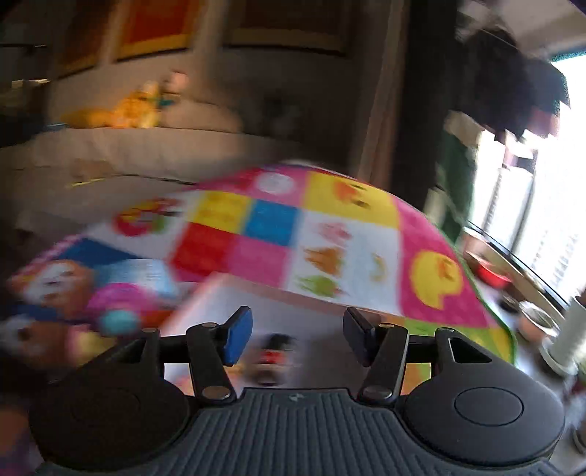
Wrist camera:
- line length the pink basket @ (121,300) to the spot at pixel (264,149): 1037 mm
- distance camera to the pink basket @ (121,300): 255 mm
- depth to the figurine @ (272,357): 254 mm
